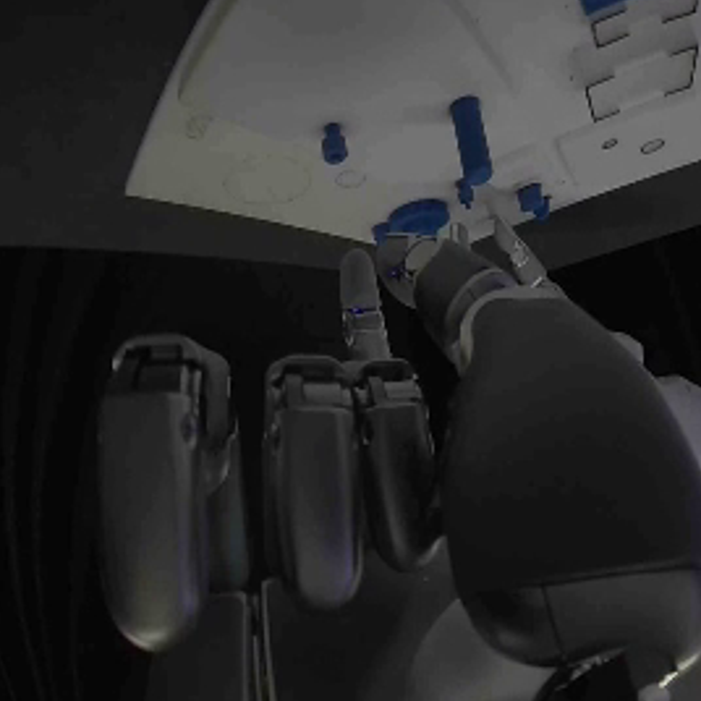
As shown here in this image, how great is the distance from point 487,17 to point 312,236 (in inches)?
10.10

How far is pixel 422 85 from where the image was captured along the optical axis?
151 millimetres

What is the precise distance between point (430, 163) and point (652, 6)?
0.160m

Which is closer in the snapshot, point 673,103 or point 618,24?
point 618,24

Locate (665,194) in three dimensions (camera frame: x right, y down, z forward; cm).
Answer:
(41.7, -17.1, 32.8)

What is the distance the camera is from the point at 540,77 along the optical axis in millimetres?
158

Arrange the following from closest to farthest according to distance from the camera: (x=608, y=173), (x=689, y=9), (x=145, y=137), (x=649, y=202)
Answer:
(x=689, y=9), (x=145, y=137), (x=608, y=173), (x=649, y=202)

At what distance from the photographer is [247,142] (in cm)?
19.6

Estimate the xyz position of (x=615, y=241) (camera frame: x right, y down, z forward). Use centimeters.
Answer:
(50.4, -16.9, 53.5)

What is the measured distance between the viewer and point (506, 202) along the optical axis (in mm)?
315

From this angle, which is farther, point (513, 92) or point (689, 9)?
point (513, 92)

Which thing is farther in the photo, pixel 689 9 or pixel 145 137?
pixel 145 137

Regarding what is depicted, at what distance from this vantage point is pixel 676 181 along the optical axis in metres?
0.288

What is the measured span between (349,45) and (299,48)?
0.067ft

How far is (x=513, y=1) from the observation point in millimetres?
114

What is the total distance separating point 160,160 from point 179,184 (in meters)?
0.027

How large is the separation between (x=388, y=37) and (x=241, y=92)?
0.067 metres

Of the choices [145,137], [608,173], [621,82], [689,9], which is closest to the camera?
[689,9]

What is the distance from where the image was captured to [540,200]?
274mm

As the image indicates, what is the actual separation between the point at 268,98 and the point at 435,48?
3.06 inches

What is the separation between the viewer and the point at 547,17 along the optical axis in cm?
11.9

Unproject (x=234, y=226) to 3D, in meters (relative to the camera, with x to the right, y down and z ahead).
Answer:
(-0.106, -0.086, 0.305)

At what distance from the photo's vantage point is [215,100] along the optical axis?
0.143 metres
